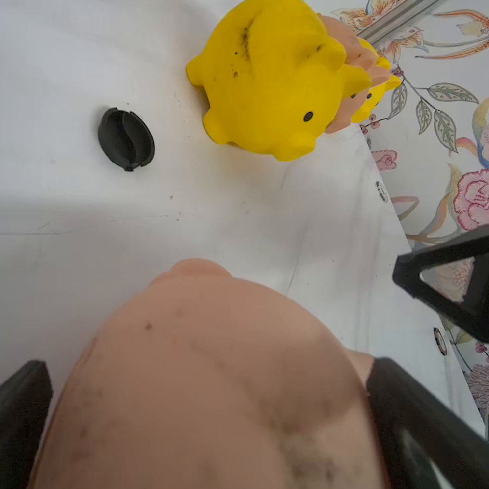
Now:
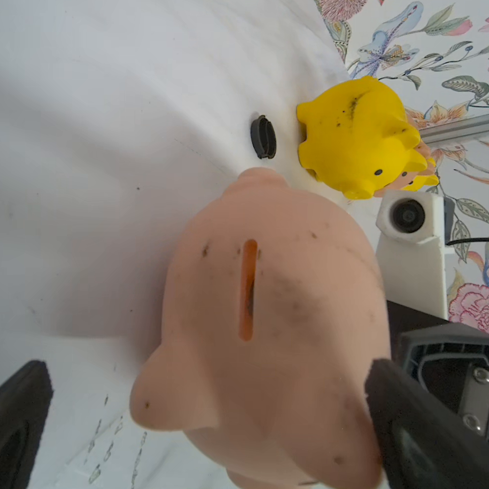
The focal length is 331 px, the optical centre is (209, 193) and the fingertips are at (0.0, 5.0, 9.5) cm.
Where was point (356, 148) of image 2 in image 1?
[267, 97]
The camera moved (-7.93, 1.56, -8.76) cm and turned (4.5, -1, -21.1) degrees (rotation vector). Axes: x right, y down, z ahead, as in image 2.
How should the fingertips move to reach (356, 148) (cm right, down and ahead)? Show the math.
Same point in image 1: (267, 97)
Lens distortion: small
With the camera's turn undone = (267, 97) rotated by (-4.5, 1, 21.1) degrees = (297, 152)
Disparity in x = 297 − 356 = -59 px
Pixels from centre = 297 − 209 = 88 px
Depth = (focal length × move right − pixels from centre × move ahead) ÷ disparity = (331 × (-7.93) − 88 × (-8.76)) ÷ (-59) = (-2624.83 − (-770.88)) ÷ (-59) = -1853.95 ÷ (-59) = 31.4 cm
Right of the camera ≈ 14.0 cm
Down from the camera ≈ -4.0 cm
Offset = (right, down, depth) − fingertips = (14.0, -4.0, 31.4) − (0.0, 5.0, 9.5) = (14.0, -9.0, 21.9) cm
Would closing now pinch that exact spot? no
